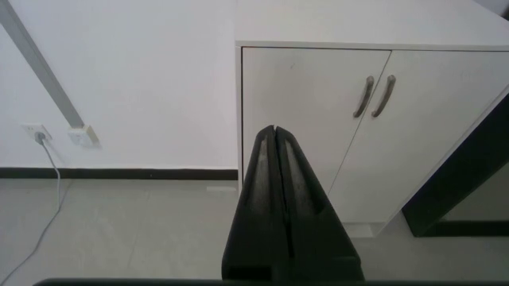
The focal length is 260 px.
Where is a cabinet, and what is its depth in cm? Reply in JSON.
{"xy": [318, 119], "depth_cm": 51.4}
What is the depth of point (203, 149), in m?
0.98
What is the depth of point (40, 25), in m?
0.65
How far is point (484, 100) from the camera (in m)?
0.49
